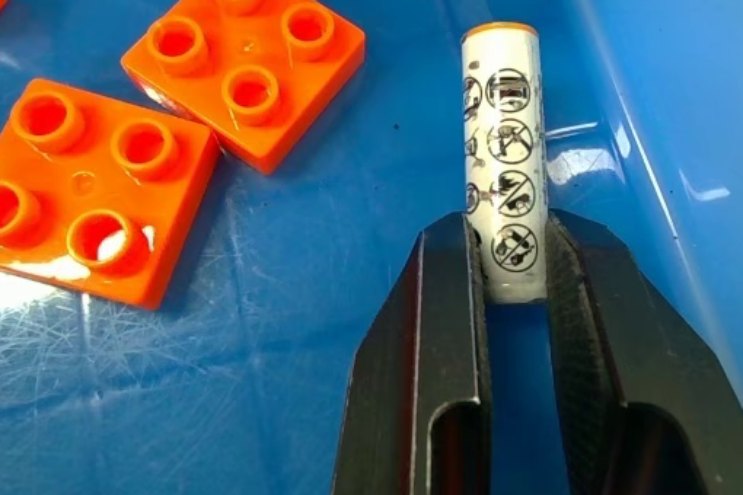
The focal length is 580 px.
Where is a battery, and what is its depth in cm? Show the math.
Pixel: (504, 131)
Endpoints: (501, 22), (510, 303)
Size in the image = sqrt((510 - 501)^2 + (303 - 22)^2) = 281 px
Actual size ≈ 5.0 cm
Depth = focal length * actual size / size in the image = 580 * 5.0 / 281 = 10.3 cm
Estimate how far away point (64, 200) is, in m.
0.09
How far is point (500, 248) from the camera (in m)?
0.10
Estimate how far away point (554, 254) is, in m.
0.09
